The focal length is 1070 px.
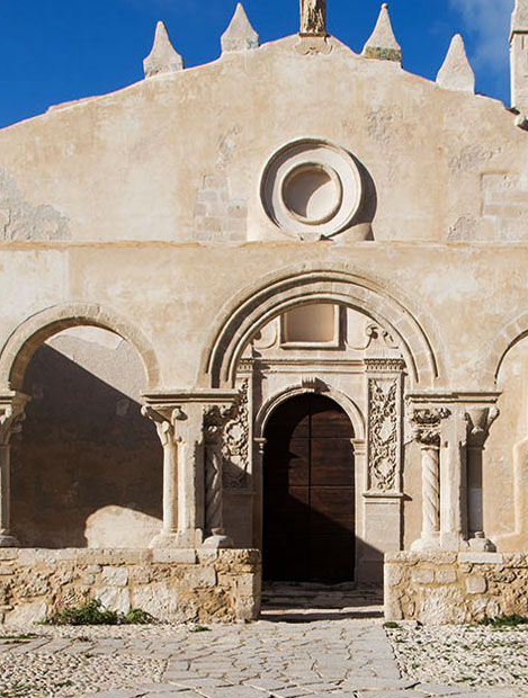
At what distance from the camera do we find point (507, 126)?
16015mm

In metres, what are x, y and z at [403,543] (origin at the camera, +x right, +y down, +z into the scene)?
(2.03, 2.83, 15.31)

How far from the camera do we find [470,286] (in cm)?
1078

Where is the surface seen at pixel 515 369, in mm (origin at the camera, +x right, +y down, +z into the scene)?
(3643, 296, 15268)

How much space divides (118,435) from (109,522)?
120 cm

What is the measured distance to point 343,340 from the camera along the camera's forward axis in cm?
1620

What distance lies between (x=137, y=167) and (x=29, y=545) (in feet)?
18.6

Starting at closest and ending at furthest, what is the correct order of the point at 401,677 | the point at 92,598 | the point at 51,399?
the point at 401,677 < the point at 92,598 < the point at 51,399

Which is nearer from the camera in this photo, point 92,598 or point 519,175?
point 92,598

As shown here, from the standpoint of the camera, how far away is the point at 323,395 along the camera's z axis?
16113 mm

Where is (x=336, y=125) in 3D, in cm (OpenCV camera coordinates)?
(109, -332, 1612)

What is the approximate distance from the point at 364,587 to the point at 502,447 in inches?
111

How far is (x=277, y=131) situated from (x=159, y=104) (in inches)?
70.3

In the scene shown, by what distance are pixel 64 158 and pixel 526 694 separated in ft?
38.6

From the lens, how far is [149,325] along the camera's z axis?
1103cm

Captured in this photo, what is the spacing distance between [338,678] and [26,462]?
27.3ft

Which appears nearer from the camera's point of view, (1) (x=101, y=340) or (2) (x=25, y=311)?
(2) (x=25, y=311)

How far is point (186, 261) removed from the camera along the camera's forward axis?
36.4 feet

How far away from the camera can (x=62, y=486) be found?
48.1 feet

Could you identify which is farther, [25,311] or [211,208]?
[211,208]

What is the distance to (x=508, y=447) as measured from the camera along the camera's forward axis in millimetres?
14936

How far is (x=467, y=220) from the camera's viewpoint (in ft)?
51.7

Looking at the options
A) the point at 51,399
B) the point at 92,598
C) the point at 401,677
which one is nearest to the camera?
the point at 401,677
